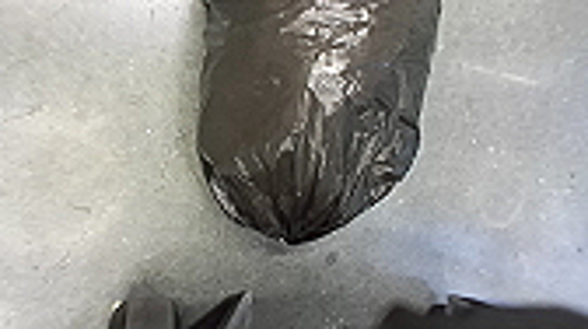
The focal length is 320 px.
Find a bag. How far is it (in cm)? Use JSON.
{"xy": [316, 124], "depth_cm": 27.6}
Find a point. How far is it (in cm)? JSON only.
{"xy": [292, 229], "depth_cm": 36.0}
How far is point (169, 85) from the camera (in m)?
0.427
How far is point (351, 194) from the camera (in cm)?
35.0
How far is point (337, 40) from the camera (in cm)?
27.1
